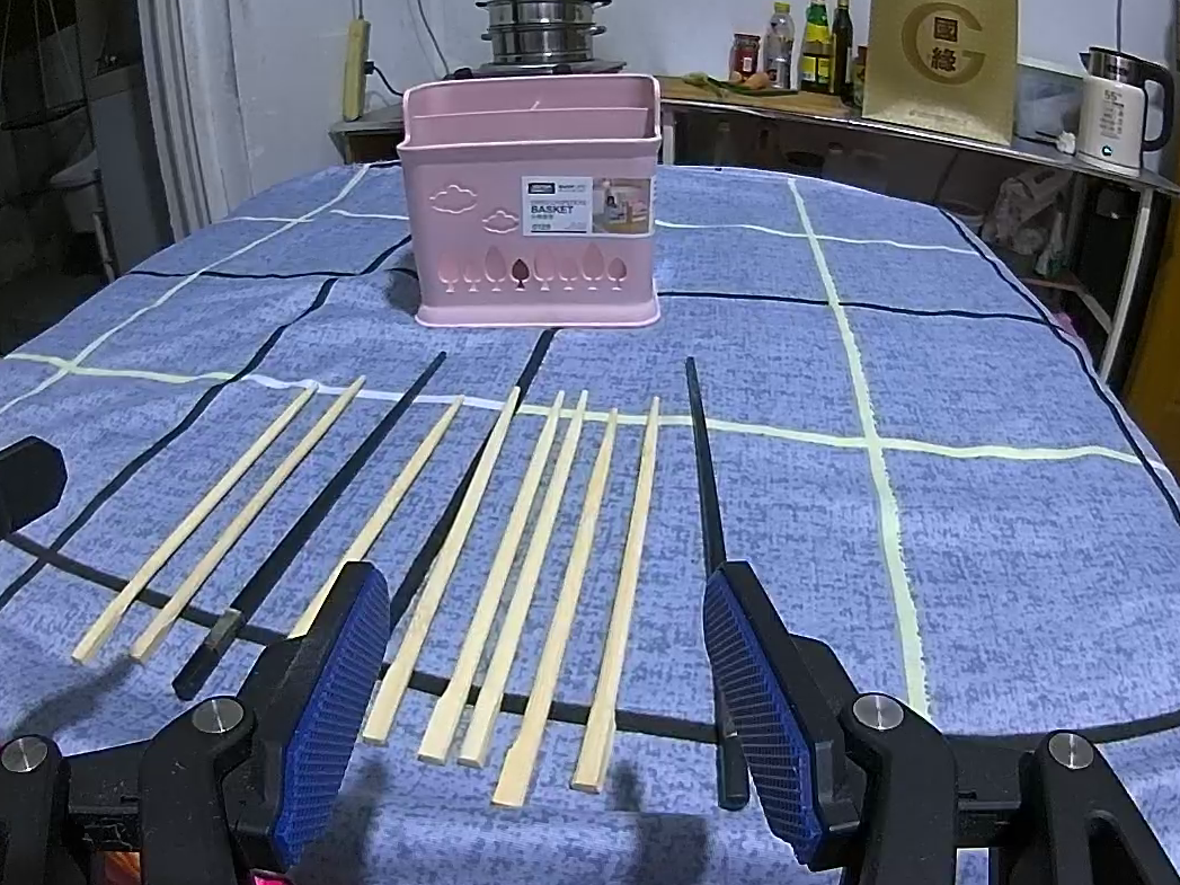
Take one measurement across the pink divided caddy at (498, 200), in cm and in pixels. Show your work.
Real size ≈ 13.7 cm
Endpoints: (407, 200), (651, 200)
Size in pixels = 651 − 407 = 244 px
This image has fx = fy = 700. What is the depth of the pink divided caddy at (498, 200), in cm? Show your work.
Distance from the camera = focal length × real size ÷ size in pixels = 700 × 13.7 ÷ 244 = 39.3 cm
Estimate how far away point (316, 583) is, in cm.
23.2
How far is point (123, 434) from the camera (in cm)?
31.6
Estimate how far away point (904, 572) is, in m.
0.22
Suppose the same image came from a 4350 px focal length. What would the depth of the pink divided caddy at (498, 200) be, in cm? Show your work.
Distance from the camera = focal length × real size ÷ size in pixels = 4350 × 13.7 ÷ 244 = 244.2 cm
